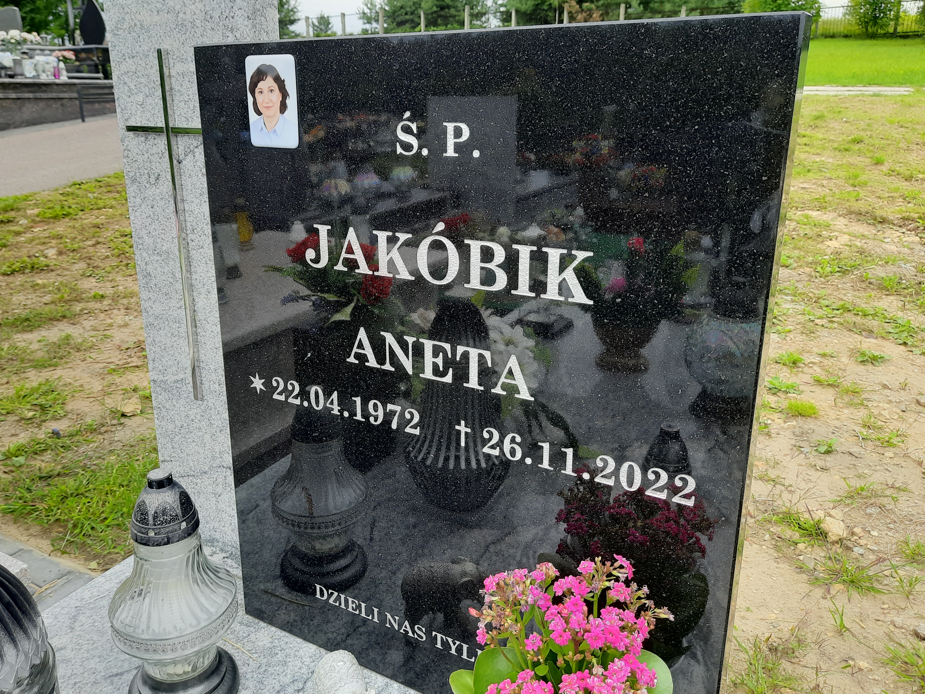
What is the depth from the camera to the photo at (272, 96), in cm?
86.8
